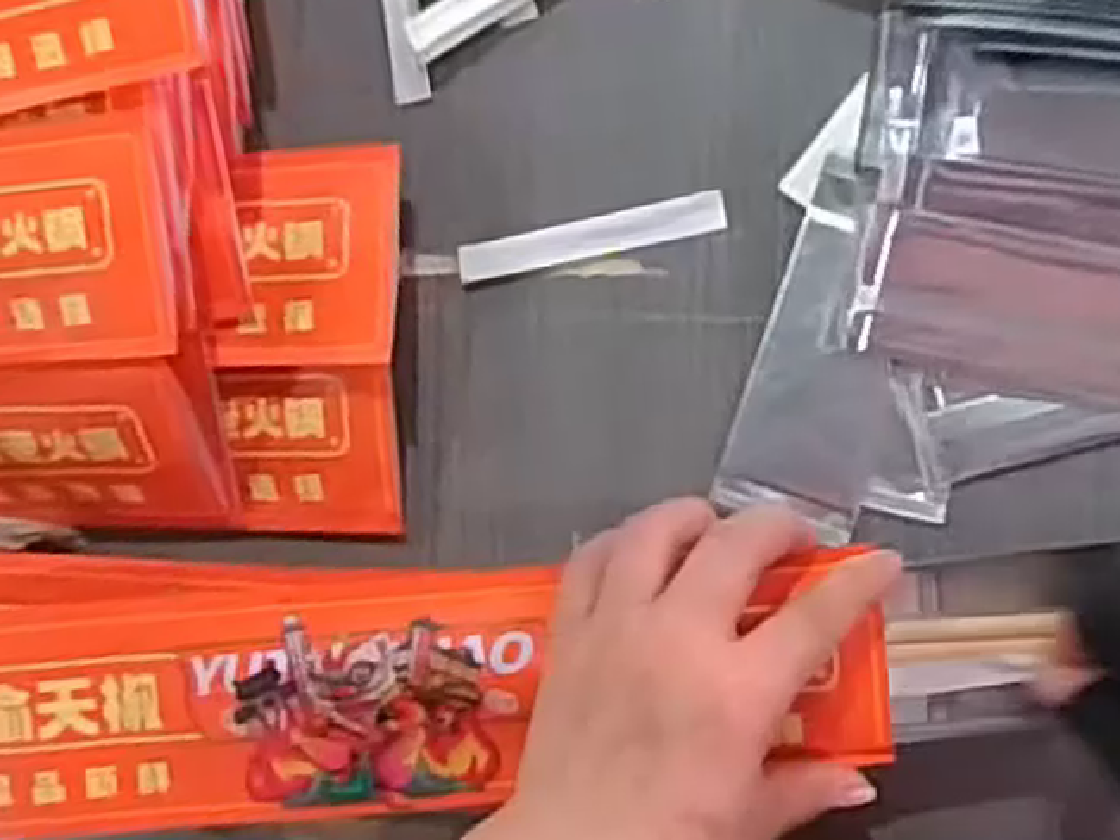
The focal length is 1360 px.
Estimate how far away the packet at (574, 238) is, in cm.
46.7
